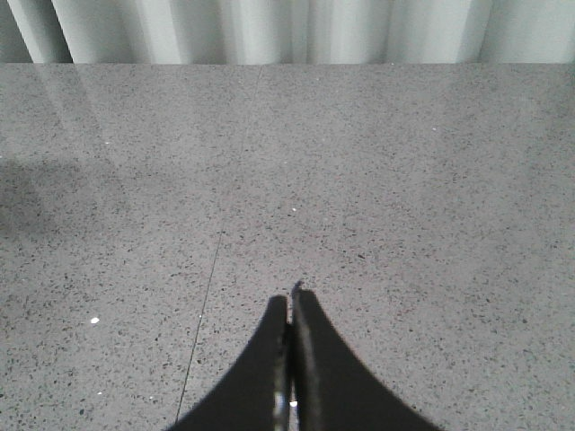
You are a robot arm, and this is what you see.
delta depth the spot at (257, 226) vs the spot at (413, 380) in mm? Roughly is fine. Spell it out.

one hundred six millimetres

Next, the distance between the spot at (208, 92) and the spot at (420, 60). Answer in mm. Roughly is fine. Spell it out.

three hundred nine millimetres

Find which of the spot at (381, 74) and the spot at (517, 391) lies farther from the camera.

the spot at (381, 74)

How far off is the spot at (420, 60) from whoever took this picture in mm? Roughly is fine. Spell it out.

six hundred forty-five millimetres

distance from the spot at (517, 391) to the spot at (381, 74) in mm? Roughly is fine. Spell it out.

four hundred forty-two millimetres

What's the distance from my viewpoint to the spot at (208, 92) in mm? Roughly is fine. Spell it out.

five hundred eighty-five millimetres

